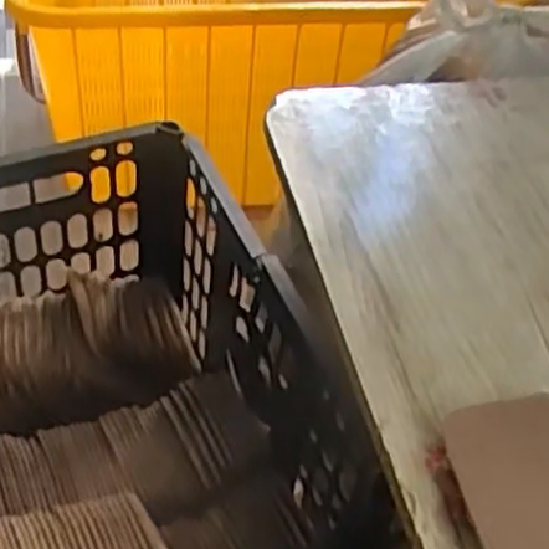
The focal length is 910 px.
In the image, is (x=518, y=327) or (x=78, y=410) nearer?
(x=518, y=327)

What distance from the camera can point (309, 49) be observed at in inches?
54.00

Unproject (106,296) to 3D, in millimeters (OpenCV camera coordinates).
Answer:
(-183, 24, 985)

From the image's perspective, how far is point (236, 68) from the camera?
1.373 metres

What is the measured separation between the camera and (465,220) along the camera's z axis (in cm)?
71.2

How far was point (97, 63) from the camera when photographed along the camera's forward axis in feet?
4.426

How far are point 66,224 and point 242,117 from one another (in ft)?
1.762

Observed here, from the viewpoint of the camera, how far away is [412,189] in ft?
2.361

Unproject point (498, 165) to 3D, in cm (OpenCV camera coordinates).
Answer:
(18.3, -8.9, 76.7)

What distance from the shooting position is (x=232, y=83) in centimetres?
138.5

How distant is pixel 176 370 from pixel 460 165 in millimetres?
348

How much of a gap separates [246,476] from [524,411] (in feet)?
1.192

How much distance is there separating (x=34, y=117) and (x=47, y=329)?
41.92 inches

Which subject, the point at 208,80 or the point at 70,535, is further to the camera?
the point at 208,80

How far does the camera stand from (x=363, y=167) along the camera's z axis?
0.731 meters

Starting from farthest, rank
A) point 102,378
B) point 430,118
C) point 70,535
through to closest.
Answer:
point 102,378, point 430,118, point 70,535

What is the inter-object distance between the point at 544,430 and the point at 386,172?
0.265 metres

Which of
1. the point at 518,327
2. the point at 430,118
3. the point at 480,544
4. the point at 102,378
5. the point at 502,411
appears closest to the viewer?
the point at 480,544

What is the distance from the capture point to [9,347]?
3.061ft

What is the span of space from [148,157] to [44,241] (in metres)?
0.144

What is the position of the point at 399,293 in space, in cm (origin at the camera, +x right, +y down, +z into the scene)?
(8.5, 1.3, 63.5)

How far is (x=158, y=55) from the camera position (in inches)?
53.22

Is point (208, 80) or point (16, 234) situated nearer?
point (16, 234)
